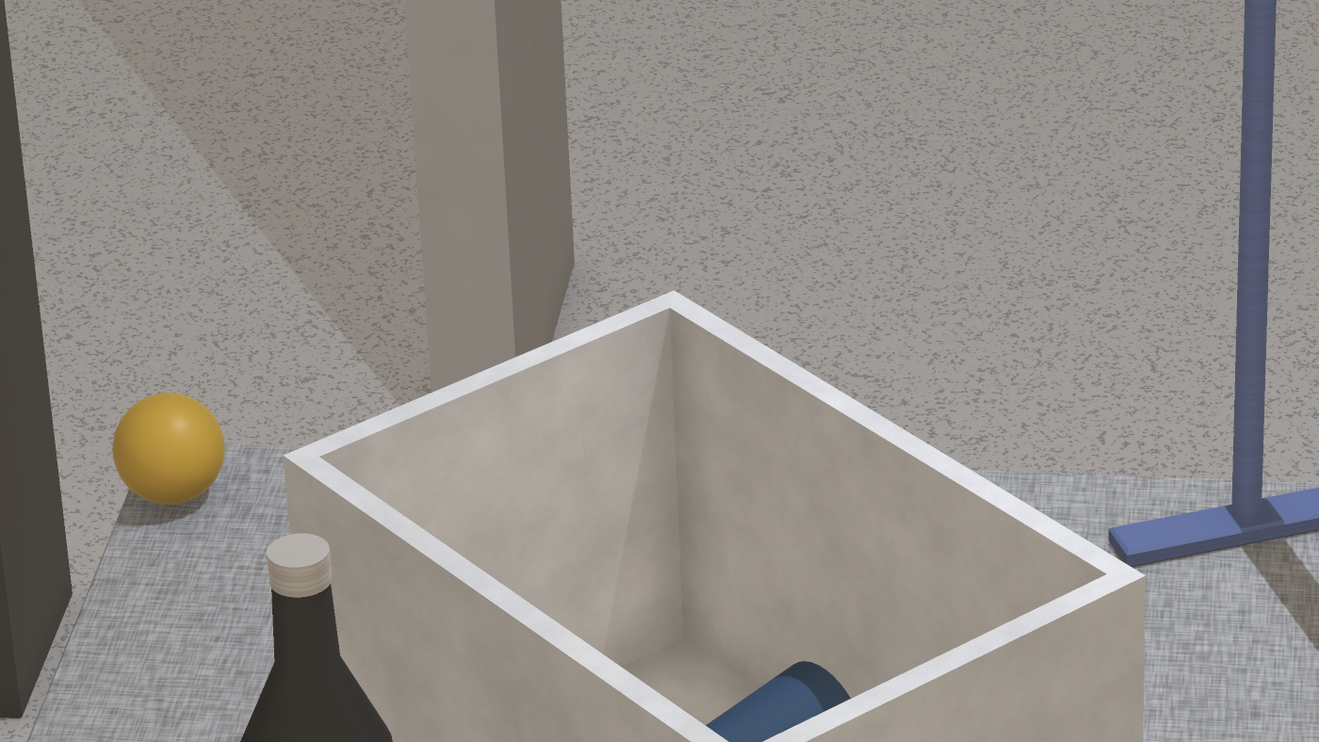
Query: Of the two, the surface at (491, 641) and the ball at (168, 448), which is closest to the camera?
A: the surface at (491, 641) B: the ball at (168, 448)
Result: A
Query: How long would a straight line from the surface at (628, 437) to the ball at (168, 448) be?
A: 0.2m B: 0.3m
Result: B
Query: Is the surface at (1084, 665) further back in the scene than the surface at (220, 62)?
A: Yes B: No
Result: B
